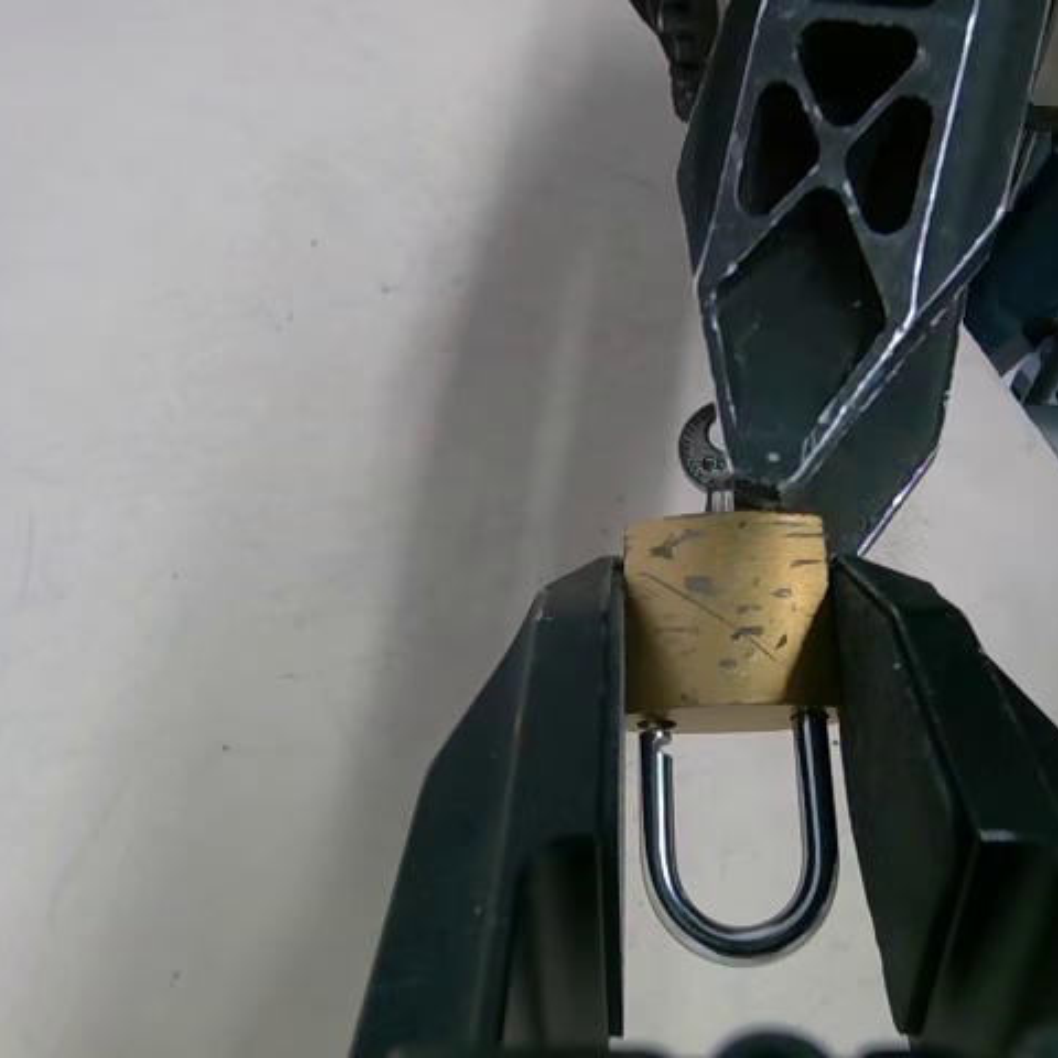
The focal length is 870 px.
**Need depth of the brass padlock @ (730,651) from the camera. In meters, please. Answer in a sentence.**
The distance from the camera to the brass padlock @ (730,651) is 0.086 meters.

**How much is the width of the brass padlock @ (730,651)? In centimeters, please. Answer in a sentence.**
The brass padlock @ (730,651) has a width of 1.9 centimeters.

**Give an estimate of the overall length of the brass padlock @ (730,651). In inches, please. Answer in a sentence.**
From one end to the other, the brass padlock @ (730,651) is roughly 1.8 inches.

